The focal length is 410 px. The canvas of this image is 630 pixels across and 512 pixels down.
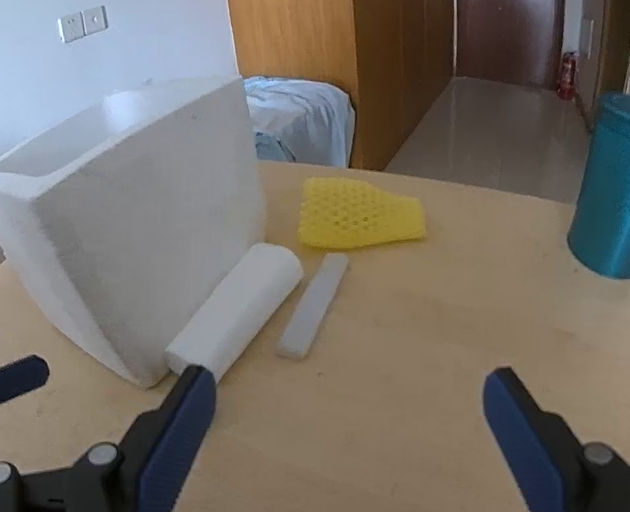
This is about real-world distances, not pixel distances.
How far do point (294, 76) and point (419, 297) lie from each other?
5.186 feet

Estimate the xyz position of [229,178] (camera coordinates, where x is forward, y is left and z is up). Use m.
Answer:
(0.288, 0.063, 0.057)

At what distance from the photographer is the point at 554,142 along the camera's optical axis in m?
2.234

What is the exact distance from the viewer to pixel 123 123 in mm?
336

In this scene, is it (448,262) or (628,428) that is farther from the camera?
(448,262)

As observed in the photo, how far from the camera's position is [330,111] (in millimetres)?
1489

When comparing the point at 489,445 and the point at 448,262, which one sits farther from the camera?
the point at 448,262

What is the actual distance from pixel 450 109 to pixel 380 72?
1.259 meters

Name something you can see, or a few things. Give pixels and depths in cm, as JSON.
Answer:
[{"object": "soft roll", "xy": [236, 309], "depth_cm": 27.0}]

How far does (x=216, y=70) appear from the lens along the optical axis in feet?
5.267

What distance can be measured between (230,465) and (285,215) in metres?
0.263

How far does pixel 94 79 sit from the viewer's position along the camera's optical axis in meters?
1.099

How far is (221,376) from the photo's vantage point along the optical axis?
0.253 metres

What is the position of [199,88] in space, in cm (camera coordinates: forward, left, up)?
(26.8, 8.5, 12.0)

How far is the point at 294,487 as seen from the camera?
19.8 centimetres

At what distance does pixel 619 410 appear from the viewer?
0.193 metres

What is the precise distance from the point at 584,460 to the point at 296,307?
25.5 centimetres

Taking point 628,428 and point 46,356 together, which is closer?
point 628,428
